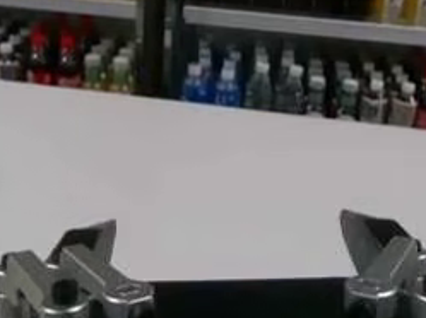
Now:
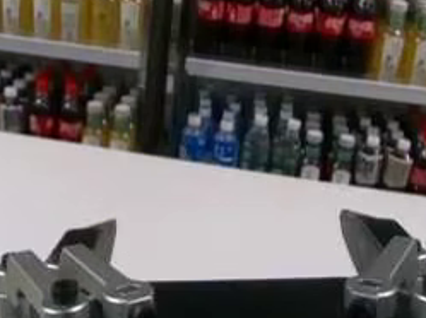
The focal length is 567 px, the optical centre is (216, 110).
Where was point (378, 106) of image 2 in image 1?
[381, 50]
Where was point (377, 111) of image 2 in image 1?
[380, 55]
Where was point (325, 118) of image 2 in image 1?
[328, 64]
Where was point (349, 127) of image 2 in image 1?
[352, 72]
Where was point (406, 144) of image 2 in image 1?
[410, 87]
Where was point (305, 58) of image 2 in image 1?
[305, 3]
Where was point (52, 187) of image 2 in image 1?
[48, 132]
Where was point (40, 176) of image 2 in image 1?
[35, 122]
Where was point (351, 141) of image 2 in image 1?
[354, 85]
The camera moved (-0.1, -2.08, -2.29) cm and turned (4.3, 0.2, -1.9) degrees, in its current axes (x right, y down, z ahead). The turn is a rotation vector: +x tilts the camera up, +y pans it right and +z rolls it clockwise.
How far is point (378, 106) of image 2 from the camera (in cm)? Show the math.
In image 1: (381, 50)
Lens distortion: small
With the camera's turn undone = (381, 50) rotated by (-4.3, -0.2, 1.9) degrees = (379, 98)
Disparity in y = 98 − 106 = -8 px, too small to triangulate
Depth ≈ 158.5 cm
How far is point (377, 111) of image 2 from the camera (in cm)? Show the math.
In image 1: (380, 55)
Lens distortion: small
With the camera's turn undone = (380, 55) rotated by (-4.3, -0.2, 1.9) degrees = (378, 103)
Disparity in y = 103 − 111 = -8 px, too small to triangulate
Depth ≈ 157.9 cm
